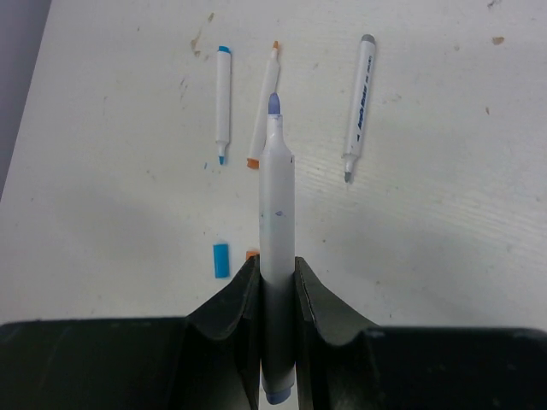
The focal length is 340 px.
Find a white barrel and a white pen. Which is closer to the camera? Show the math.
White barrel: pixel (223, 55), depth ~ 31.3 cm
White pen: pixel (367, 49), depth ~ 25.1 cm
Compare the depths: 25.1 < 31.3
Closer to the camera: white pen
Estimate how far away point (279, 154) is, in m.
0.11
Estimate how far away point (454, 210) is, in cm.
22.4
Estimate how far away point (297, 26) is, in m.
0.29
